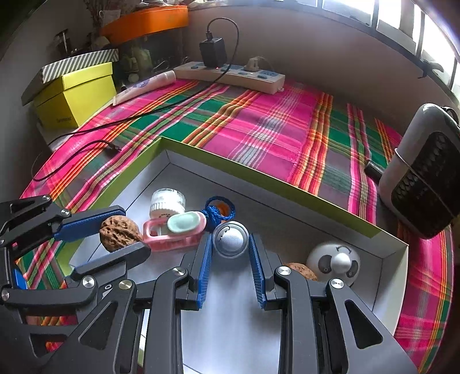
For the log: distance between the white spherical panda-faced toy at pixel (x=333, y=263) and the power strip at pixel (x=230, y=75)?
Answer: 346mm.
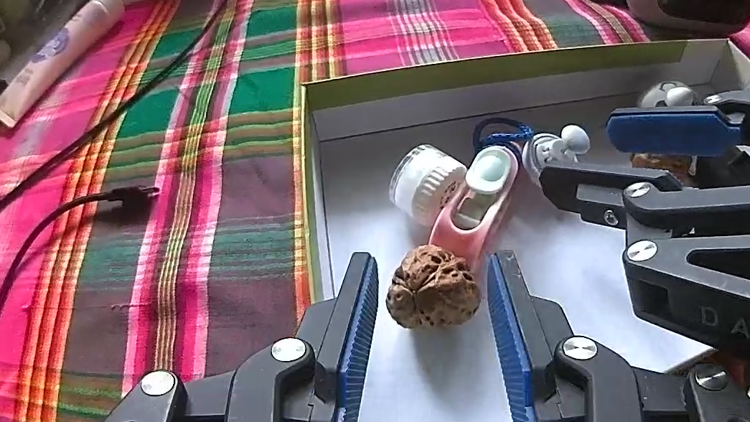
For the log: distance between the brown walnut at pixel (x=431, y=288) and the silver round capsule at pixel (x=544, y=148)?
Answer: 82mm.
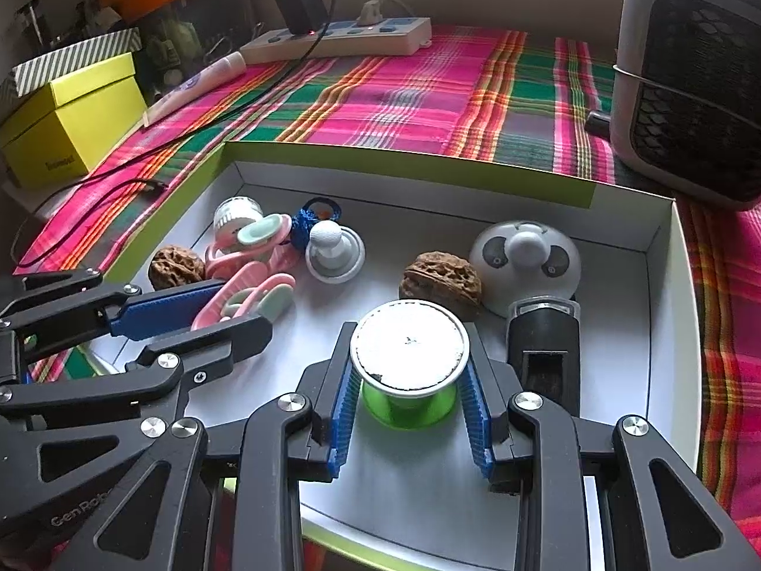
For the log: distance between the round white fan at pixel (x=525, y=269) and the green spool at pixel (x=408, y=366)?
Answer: 61mm.
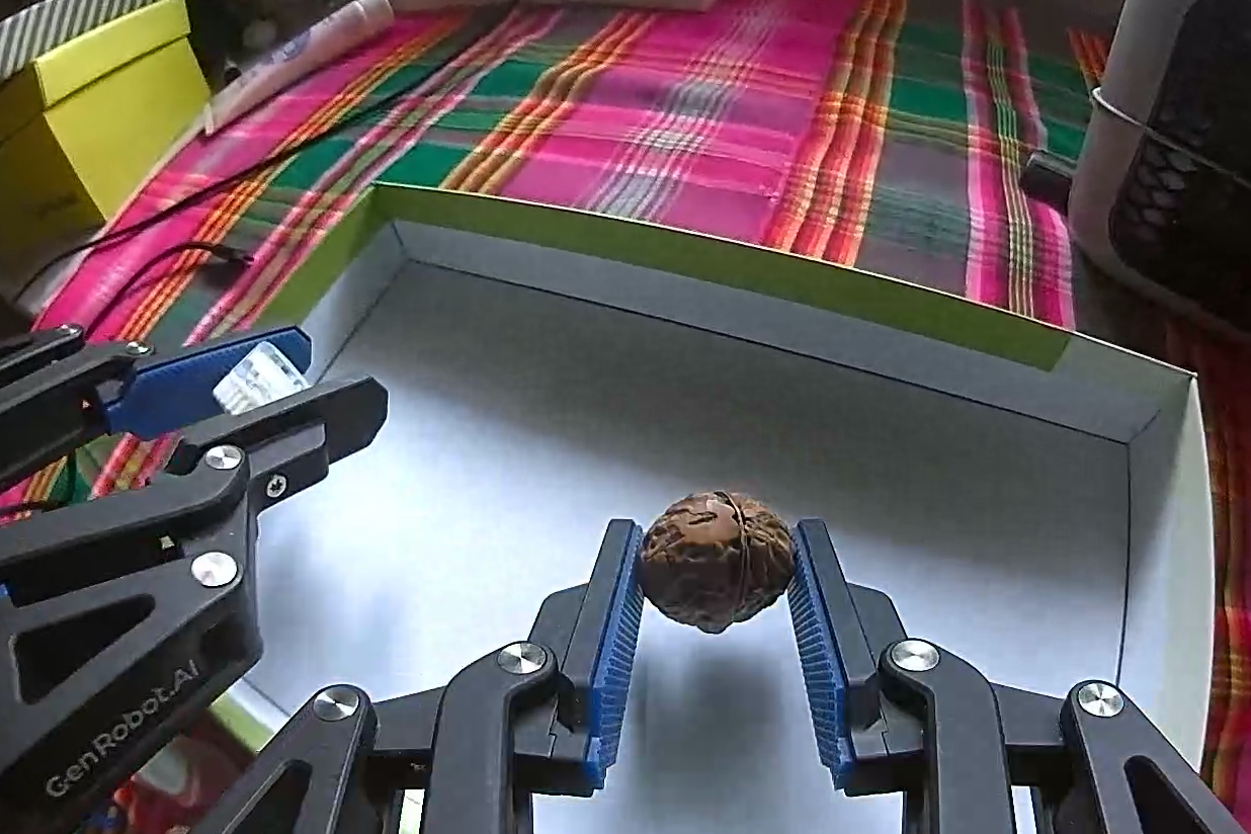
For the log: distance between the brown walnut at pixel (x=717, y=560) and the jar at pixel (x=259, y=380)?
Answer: 107mm.
